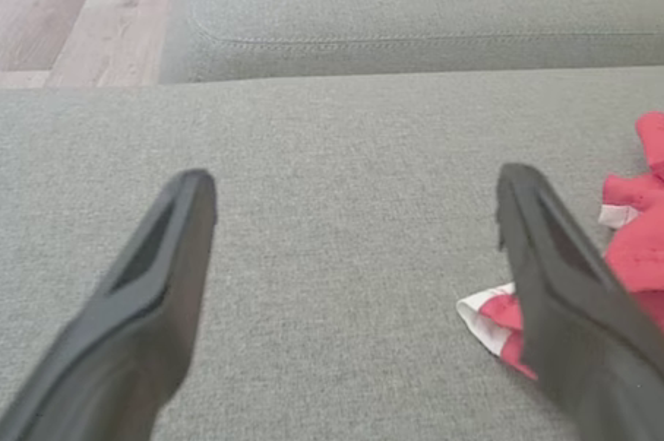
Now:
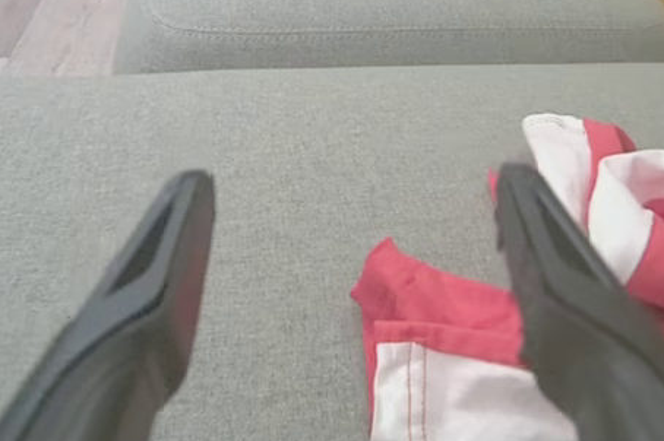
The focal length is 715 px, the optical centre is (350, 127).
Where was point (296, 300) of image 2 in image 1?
[358, 289]
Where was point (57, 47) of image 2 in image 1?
[97, 59]
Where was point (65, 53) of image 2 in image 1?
[104, 65]
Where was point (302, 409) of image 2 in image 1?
[370, 387]
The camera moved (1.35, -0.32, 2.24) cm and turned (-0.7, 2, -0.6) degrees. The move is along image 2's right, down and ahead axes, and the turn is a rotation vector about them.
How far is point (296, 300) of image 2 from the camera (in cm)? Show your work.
Match in image 1: (358, 289)
Lens distortion: small
Without the rotation = (358, 289) rotated by (0.7, -2, 0.6) degrees = (331, 280)
Shift in x = 331 - 296 = 35 px
Pixels from centre = 331 - 350 = -19 px
Depth = (focal length * move right - pixels from centre * move ahead) / shift = (715 * 1.35 - (-19) * 2.24) / 35 = (965.25 - (-42.56)) / 35 = 1007.81 / 35 = 28.8 cm
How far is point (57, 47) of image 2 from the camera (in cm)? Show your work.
Match in image 1: (97, 59)
Lens distortion: small
Without the rotation = (97, 59) rotated by (0.7, -2, 0.6) degrees = (69, 46)
Shift in x = 69 - 57 = 12 px
Pixels from centre = 69 - 350 = -281 px
Depth = (focal length * move right - pixels from centre * move ahead) / shift = (715 * 1.35 - (-281) * 2.24) / 12 = (965.25 - (-629.44)) / 12 = 1594.69 / 12 = 132.9 cm
